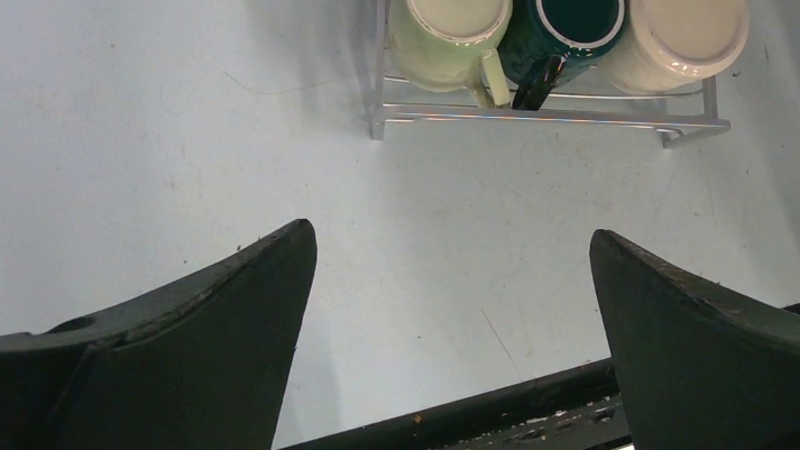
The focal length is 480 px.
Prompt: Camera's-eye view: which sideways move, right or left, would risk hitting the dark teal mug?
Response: right

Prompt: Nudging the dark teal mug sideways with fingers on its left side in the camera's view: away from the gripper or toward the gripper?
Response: away from the gripper

